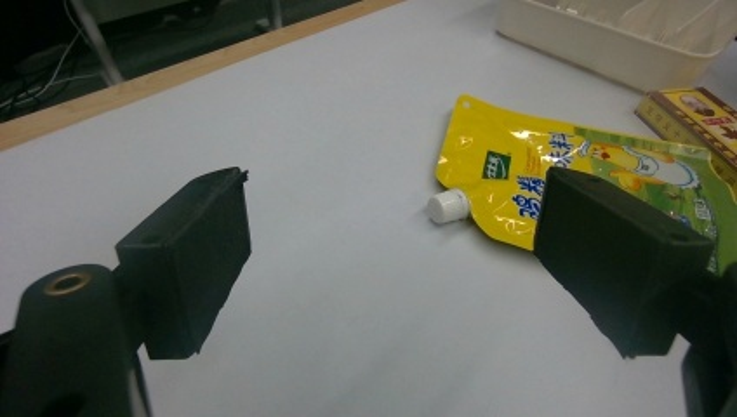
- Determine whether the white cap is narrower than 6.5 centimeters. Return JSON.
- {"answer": true}
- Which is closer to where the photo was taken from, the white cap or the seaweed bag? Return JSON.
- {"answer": "white cap"}
